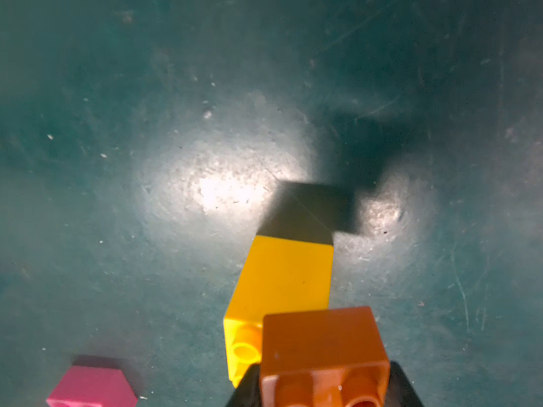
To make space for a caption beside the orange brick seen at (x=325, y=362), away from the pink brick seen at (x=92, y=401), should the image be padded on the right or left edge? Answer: right
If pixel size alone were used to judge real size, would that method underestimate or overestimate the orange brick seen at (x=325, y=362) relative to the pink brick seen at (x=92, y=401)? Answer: overestimate
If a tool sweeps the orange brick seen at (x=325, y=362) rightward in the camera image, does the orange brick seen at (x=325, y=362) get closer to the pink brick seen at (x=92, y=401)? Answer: no
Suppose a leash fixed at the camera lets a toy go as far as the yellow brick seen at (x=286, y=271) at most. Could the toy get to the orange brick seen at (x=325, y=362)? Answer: yes
